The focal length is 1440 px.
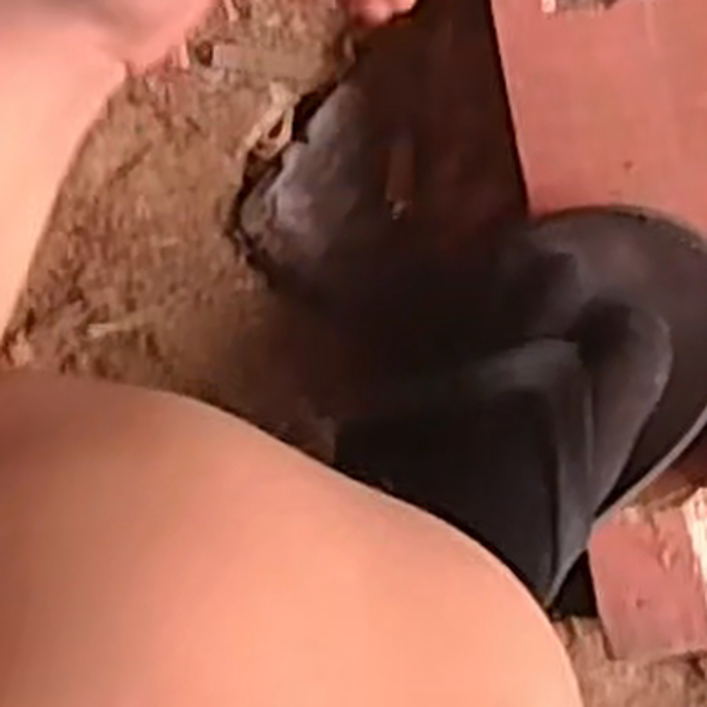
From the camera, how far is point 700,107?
54.3 centimetres

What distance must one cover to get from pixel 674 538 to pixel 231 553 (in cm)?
41.8

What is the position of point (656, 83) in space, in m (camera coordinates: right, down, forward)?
(0.116, -0.103, 0.543)

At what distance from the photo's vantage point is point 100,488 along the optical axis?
0.189 meters

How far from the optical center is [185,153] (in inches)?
24.23

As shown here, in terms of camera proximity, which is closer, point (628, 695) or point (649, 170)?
point (649, 170)

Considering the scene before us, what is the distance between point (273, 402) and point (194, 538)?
430 mm

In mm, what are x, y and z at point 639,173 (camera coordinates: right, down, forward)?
(111, -69, 553)

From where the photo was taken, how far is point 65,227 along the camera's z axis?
62.8 cm

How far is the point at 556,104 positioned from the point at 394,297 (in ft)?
0.371

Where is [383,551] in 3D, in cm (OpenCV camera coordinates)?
(0.5, 3.2, 23.8)

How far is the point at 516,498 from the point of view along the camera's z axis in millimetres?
569

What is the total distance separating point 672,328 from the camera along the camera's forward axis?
20.93 inches

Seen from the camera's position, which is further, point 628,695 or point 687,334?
point 628,695

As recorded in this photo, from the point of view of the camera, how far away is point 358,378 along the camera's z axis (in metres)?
0.614

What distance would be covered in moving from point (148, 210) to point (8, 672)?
0.471 m

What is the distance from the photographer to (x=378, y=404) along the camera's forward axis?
616 millimetres

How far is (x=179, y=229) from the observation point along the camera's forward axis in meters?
0.625

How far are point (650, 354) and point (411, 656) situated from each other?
13.32 inches

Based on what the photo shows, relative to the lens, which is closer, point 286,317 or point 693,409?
point 693,409

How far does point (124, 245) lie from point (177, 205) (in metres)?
0.030
